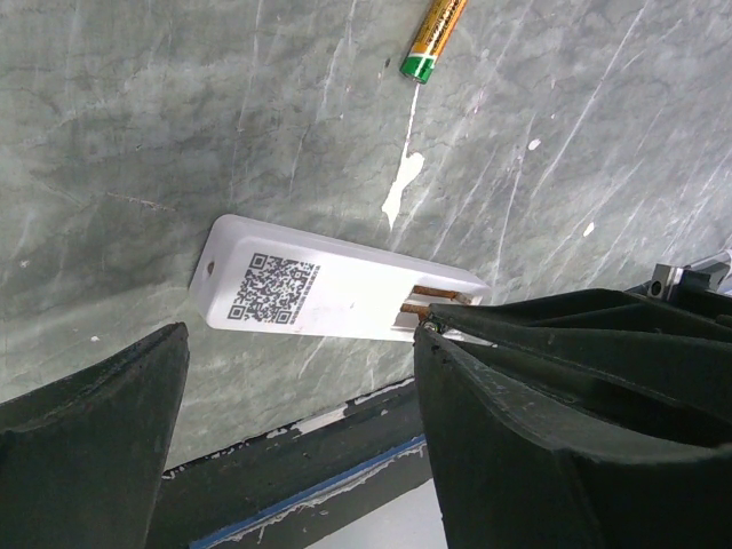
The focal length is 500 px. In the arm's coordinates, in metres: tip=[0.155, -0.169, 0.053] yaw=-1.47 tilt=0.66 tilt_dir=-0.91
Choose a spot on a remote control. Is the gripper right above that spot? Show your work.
Remote control: pixel (327, 291)
Spot straight below the gripper: (258, 294)
Error right in the image ≈ 0.027 m
Error up in the image ≈ -0.008 m
Image right, in the arm's axes = (cos(yaw), sin(yaw)) = (cos(-1.47), sin(-1.47)) = (0.101, -0.995)
Image up, in the arm's axes = (-sin(yaw), cos(yaw)) = (0.995, 0.101)
Move = error right × image right + error up × image up = 0.027 × (0.101, -0.995) + (-0.008) × (0.995, 0.101) = (-0.005, -0.028) m
Target = tip + move = (0.155, -0.169) + (-0.005, -0.028) = (0.150, -0.197) m
Distance to move = √((-0.005)² + (-0.028)²) = 0.028 m
Lined up (within 0.02 m)? 0.028 ≥ 0.02, so no
